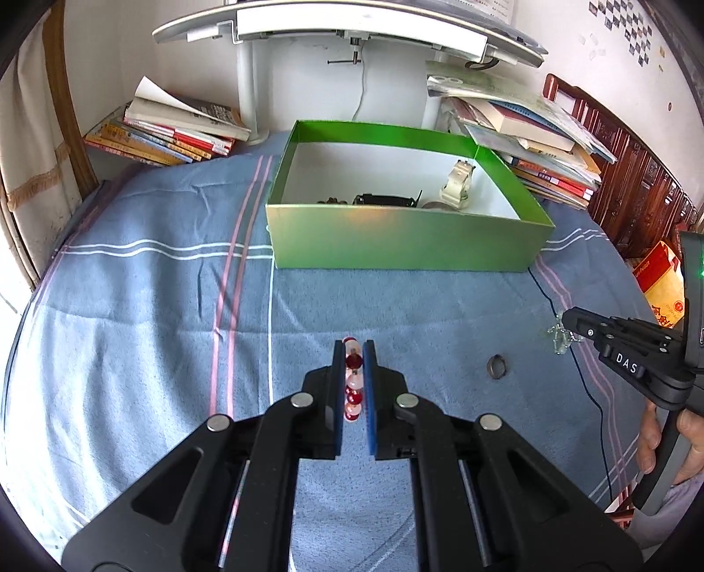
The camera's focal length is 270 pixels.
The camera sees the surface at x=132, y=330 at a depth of 19 cm.
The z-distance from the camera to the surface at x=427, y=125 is 45 cm.
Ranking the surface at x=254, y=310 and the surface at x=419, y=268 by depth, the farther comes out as the surface at x=419, y=268.
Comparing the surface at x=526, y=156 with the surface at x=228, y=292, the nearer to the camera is the surface at x=228, y=292.
